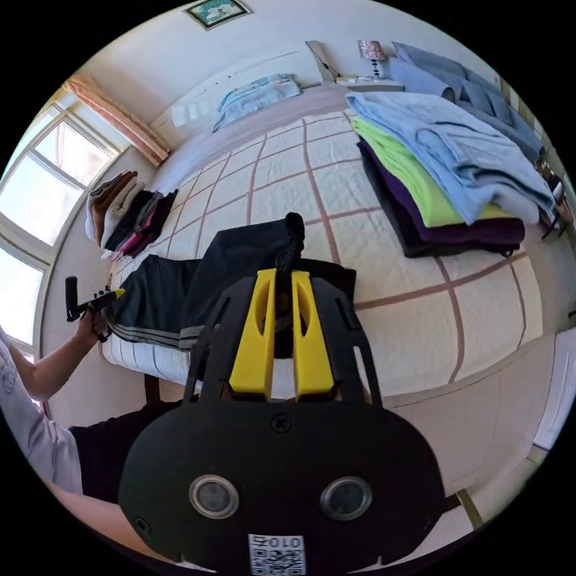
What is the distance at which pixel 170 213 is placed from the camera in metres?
0.68

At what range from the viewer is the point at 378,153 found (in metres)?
0.23

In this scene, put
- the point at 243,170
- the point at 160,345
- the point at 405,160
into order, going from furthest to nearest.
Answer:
the point at 243,170, the point at 160,345, the point at 405,160

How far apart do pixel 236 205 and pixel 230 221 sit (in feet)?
0.21

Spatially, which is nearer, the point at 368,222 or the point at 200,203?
the point at 368,222

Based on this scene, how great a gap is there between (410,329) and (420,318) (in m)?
0.02

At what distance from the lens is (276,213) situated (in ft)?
1.29

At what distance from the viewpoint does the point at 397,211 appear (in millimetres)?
251

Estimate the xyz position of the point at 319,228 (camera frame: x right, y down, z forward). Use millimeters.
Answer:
(65, -120, 334)

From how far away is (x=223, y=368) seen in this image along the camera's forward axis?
6.3 cm

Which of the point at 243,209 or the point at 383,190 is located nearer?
the point at 383,190

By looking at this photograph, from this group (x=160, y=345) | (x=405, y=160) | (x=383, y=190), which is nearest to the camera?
(x=405, y=160)

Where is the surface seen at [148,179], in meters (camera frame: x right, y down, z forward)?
(-1.515, -1.210, 1.286)

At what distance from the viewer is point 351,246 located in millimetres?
297

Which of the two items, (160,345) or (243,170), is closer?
(160,345)

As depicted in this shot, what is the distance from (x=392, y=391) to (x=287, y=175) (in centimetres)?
55.4

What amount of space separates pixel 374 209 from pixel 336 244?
117 mm

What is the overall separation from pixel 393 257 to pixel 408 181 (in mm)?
128

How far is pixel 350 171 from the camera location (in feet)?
1.18

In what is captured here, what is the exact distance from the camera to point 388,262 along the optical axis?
0.26 metres

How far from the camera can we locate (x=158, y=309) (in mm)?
432

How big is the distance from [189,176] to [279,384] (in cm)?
110.6

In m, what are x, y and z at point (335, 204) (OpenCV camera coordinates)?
(0.103, -0.181, 0.342)
